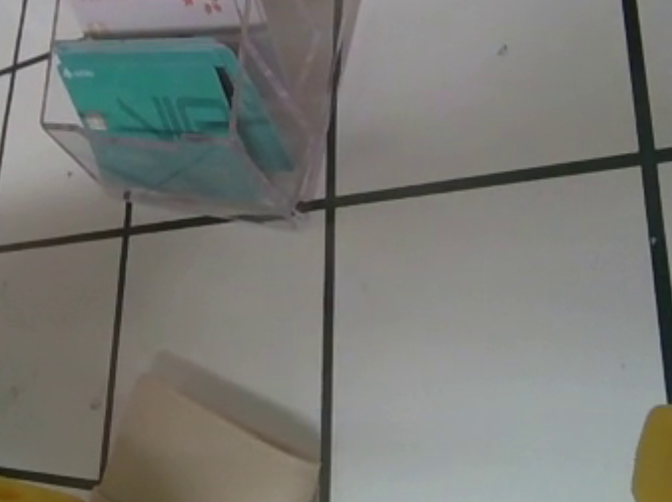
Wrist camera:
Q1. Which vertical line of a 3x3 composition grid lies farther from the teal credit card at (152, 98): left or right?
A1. Right.

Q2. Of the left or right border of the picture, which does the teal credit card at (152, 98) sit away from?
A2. Right.

